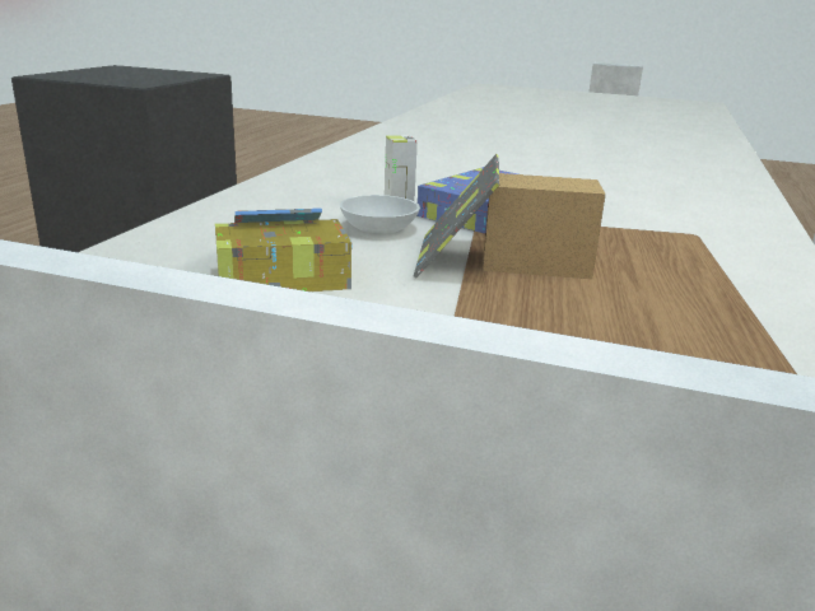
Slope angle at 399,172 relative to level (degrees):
90
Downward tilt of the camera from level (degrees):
24
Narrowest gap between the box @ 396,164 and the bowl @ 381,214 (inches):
1
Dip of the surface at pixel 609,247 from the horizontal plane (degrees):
0
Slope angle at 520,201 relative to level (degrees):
90
